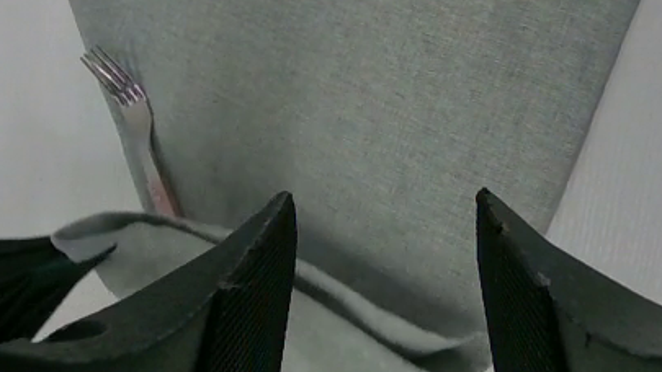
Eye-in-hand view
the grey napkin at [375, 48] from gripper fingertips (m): 0.22
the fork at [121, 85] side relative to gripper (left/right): left
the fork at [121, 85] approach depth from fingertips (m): 0.21
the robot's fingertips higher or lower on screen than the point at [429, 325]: higher
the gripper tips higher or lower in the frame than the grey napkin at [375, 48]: lower
